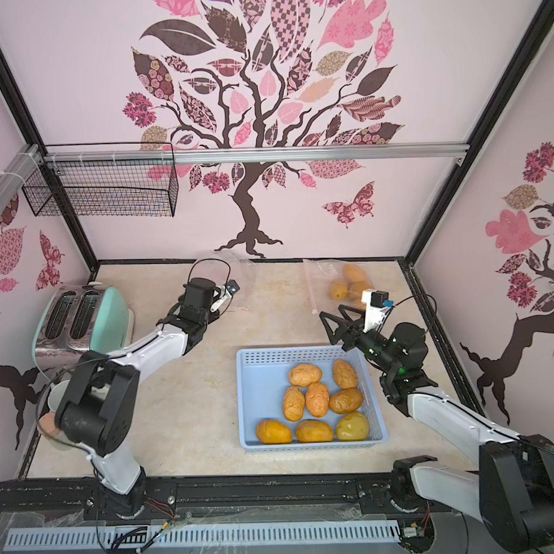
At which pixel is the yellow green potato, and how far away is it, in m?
(354, 424), 0.822 m
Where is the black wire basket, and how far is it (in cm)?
(139, 188), 80.3 cm
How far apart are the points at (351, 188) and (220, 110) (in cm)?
47.2
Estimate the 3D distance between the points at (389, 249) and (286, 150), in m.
0.580
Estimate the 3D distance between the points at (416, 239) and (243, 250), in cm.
62.5
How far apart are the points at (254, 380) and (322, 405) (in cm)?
19.7
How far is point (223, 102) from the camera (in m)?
0.856
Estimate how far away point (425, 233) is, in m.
1.153
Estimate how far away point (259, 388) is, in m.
0.933
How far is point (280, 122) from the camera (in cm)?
89.7
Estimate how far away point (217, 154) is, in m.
0.943
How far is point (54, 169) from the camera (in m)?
0.941
